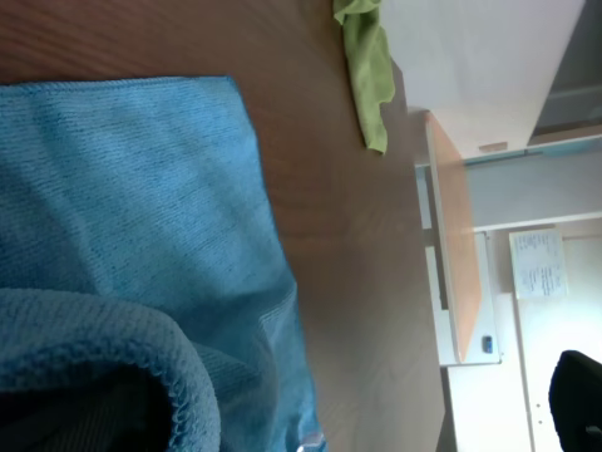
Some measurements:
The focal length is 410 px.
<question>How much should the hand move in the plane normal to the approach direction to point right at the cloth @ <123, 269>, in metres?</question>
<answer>0.108 metres to the left, 0.026 metres down.</answer>
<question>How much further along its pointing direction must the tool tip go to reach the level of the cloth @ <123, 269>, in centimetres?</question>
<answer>8.6 centimetres.</answer>
